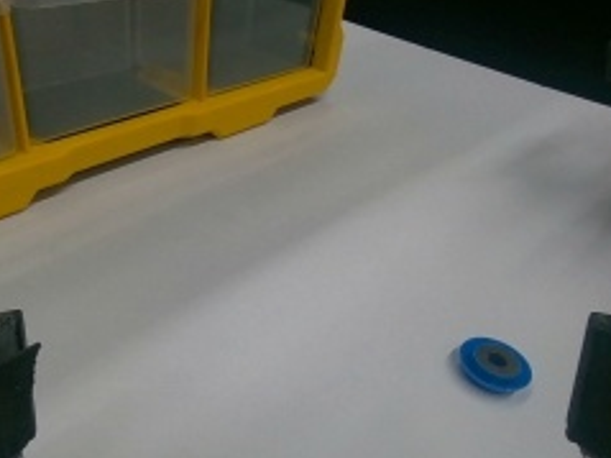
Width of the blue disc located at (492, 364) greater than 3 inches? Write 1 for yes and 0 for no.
0
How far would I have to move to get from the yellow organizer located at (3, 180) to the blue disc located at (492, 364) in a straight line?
9.3 inches
